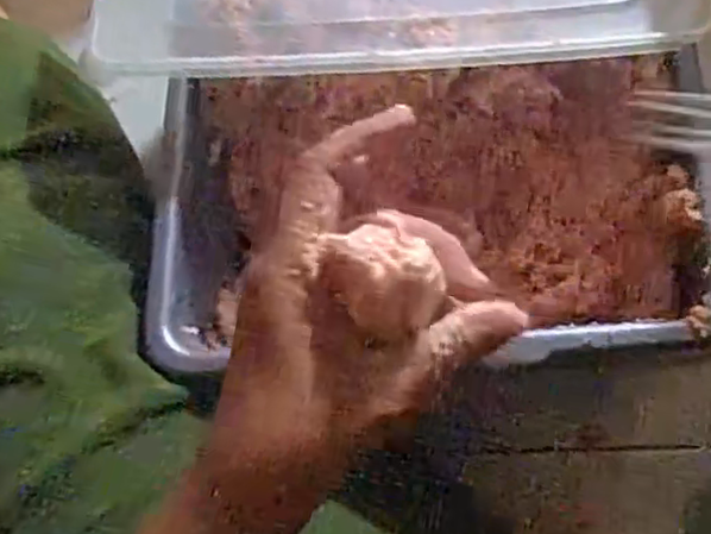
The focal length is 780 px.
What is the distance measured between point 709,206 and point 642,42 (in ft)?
0.313

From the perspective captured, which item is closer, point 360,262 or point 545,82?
point 360,262

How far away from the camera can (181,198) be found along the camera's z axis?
0.459 meters

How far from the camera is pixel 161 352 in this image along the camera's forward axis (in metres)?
0.441

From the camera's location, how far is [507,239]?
488 mm

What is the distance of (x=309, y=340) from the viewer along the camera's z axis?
0.867 feet

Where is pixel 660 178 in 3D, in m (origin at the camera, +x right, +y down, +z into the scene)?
(0.169, -0.048, 0.412)

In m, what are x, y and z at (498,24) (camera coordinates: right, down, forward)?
(0.080, -0.137, 0.422)

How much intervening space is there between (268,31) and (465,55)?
0.116 m

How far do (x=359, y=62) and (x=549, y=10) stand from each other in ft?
0.367

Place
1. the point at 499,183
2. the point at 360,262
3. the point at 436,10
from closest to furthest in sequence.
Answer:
1. the point at 360,262
2. the point at 436,10
3. the point at 499,183

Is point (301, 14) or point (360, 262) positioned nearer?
point (360, 262)

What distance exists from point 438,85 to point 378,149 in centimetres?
5.2

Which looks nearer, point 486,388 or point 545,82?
point 486,388

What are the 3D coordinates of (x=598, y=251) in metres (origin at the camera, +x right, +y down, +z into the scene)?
(0.148, -0.009, 0.461)

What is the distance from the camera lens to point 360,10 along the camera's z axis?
0.449 metres

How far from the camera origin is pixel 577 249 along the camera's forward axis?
0.470 meters

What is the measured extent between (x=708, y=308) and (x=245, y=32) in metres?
0.296

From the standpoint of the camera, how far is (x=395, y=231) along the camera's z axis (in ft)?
0.882

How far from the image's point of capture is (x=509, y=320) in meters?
0.266

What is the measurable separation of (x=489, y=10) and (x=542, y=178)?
0.361 feet

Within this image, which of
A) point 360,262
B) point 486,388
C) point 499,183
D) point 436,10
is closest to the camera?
point 360,262

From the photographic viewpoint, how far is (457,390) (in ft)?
1.273
